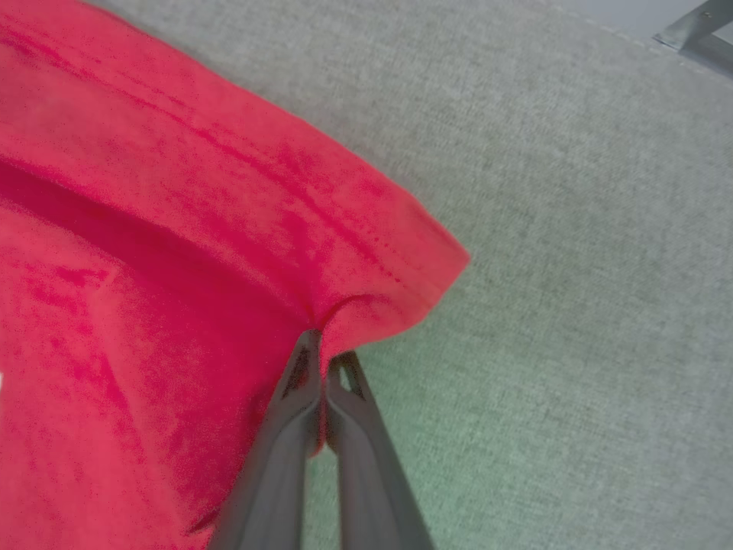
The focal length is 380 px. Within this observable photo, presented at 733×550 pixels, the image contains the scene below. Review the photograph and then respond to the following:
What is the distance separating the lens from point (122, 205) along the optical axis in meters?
0.115

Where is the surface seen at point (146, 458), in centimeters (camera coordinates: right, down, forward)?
(-6.6, 5.6, 10.7)

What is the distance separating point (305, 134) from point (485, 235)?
0.072 m

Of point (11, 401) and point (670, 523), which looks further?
point (670, 523)

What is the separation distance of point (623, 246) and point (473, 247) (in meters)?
0.057

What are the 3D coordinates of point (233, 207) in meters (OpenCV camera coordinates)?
(-0.043, -0.022, 0.120)

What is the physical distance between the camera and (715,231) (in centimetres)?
15.8

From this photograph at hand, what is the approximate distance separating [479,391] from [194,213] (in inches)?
4.47

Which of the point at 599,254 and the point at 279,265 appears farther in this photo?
the point at 599,254

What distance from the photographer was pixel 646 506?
0.152 meters

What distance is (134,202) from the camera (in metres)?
0.115

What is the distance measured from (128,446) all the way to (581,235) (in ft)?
0.556

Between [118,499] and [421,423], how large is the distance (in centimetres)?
10.3

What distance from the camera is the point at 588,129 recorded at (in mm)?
150

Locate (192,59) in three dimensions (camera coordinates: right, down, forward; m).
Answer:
(-0.058, -0.073, 0.121)

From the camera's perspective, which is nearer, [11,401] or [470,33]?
[11,401]

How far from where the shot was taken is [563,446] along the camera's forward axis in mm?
144

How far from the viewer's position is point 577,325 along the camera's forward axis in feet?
0.472

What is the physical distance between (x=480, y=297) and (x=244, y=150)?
9.4 cm

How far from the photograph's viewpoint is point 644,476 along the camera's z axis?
15.1 centimetres

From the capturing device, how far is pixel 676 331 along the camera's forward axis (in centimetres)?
15.1
